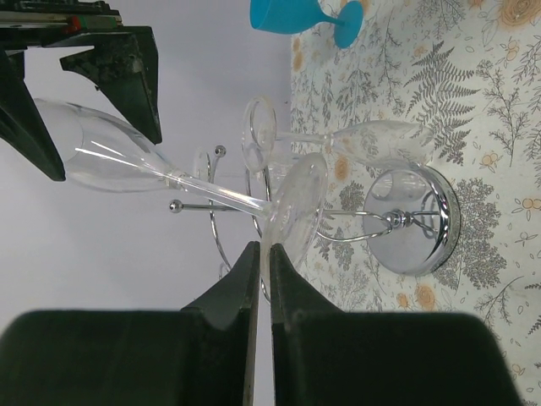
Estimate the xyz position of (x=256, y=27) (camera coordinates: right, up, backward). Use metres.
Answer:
(-0.025, 0.281, -0.510)

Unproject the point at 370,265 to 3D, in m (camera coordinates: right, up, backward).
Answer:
(0.152, -0.089, -0.508)

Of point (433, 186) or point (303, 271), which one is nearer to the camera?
point (433, 186)

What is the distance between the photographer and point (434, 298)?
0.41 metres

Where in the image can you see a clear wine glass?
(111, 161)

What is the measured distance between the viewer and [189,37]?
657 millimetres

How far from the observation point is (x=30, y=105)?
0.18 meters

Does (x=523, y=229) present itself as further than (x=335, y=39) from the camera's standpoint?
No

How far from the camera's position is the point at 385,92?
1.578ft

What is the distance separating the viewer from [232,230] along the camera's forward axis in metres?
0.69

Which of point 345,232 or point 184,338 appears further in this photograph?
point 345,232

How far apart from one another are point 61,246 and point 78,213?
0.06m

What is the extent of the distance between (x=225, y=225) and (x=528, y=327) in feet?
1.69

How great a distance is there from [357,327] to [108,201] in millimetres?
632

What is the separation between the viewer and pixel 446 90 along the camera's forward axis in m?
0.39

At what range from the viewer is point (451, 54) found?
1.268 feet

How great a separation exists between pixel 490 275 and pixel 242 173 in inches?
19.21

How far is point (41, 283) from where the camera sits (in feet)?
1.78
